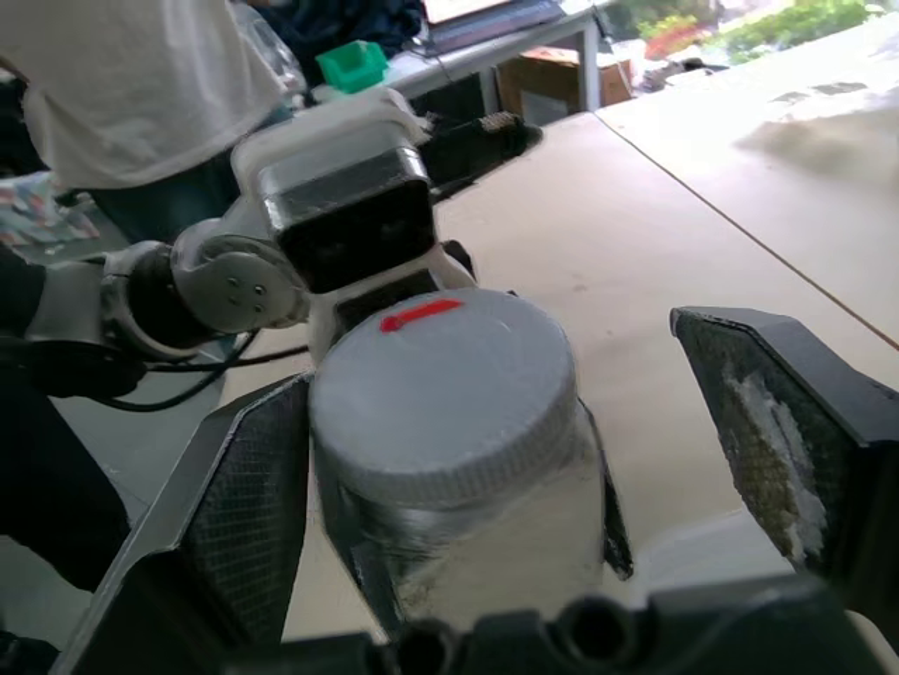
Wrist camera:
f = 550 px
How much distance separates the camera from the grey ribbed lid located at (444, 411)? approximately 87 millimeters
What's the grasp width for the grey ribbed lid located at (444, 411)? approximately 44 millimeters
